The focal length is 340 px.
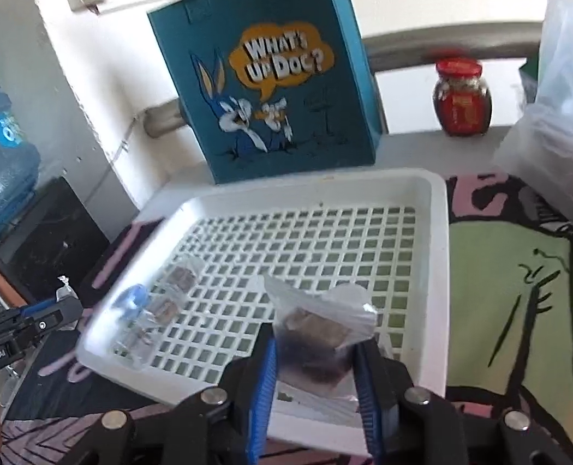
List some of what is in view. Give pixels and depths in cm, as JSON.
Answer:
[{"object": "red-lidded jar", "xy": [462, 98], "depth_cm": 36.0}]

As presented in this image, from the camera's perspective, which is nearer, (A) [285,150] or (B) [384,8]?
(A) [285,150]

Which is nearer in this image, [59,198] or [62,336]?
[62,336]

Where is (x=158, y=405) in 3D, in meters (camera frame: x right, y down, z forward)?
(-0.107, 0.138, 0.232)

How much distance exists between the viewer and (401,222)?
289 millimetres

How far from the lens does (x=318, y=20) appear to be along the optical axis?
1.080 feet

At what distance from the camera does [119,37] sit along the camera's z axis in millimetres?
511

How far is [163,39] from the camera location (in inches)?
15.13

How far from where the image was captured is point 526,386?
0.147m

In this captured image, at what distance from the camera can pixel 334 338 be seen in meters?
0.101

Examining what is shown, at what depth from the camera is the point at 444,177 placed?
0.340 meters

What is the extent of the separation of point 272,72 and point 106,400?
41.6 centimetres

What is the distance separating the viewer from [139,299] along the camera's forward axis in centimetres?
31.2

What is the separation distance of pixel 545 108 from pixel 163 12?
1.556 ft

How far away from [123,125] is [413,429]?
2.063ft

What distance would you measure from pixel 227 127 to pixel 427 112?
1.203m

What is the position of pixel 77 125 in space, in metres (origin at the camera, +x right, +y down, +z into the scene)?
(-0.368, -0.187, 0.481)

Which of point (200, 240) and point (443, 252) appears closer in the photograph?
point (443, 252)
